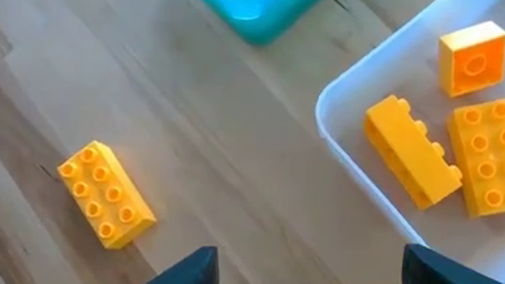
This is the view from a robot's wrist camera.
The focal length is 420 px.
Which of the yellow brick at (499, 190) or the studded orange block at (103, 189) would a right-to-left scan of the image pass over first?
Answer: The yellow brick.
Which way, right or left, is the correct direction to pan the camera to centre the studded orange block at (103, 189)?
Answer: Left.
Which edge of the yellow brick at (499, 190), right or left as the camera sees it, should a person grab to hold it at the end farthest from the gripper?
Answer: Right.
